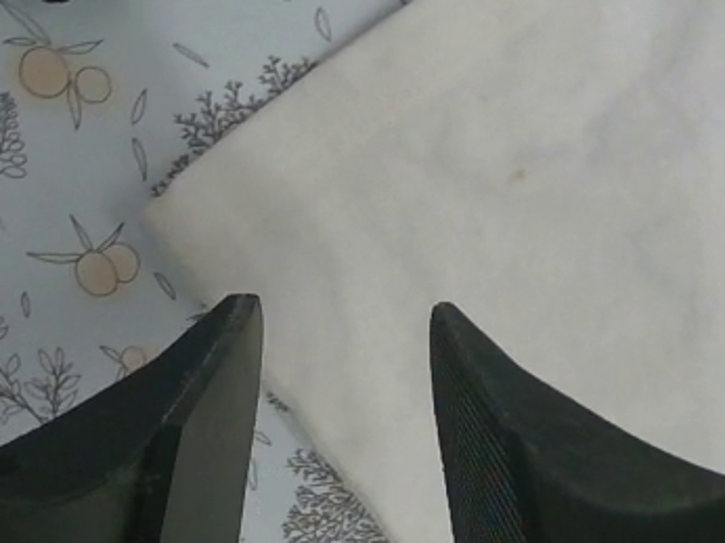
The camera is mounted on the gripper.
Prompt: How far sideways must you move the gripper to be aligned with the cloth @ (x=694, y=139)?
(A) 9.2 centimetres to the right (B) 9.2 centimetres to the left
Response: (A) 9.2 centimetres to the right

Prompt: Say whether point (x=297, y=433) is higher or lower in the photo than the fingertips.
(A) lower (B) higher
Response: (A) lower

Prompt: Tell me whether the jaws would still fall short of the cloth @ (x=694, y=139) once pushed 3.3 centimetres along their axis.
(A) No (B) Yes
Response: (B) Yes

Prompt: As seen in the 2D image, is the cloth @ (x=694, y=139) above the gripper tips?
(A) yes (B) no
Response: (A) yes

